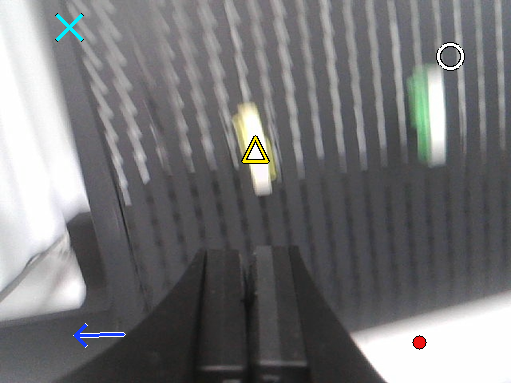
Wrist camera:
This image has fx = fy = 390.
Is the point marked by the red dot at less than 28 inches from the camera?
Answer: Yes.
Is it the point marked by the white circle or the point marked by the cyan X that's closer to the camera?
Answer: The point marked by the cyan X.
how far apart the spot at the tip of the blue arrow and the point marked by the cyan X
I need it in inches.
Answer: Roughly 9.1 inches.
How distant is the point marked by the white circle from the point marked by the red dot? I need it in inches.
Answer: Roughly 8.8 inches.
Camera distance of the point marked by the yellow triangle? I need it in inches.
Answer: Roughly 10.9 inches.
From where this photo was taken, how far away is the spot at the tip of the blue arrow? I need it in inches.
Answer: Roughly 12.3 inches.
